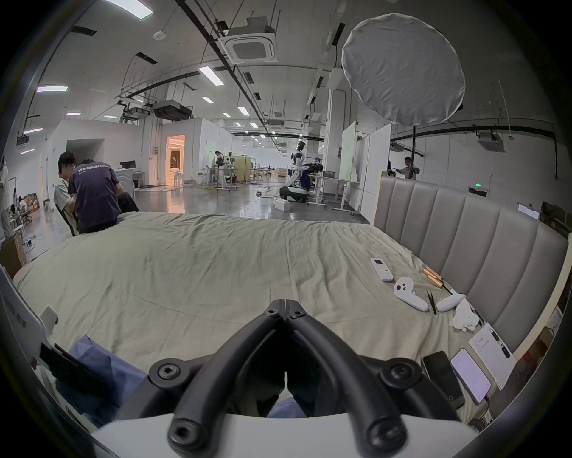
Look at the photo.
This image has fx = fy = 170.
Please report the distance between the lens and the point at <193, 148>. 566.7 cm
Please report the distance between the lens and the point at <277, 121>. 634.4 cm
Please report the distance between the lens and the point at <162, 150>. 546.2 cm
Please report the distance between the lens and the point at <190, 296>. 35.9 cm
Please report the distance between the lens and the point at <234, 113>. 609.0 cm
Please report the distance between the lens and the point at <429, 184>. 56.7 cm
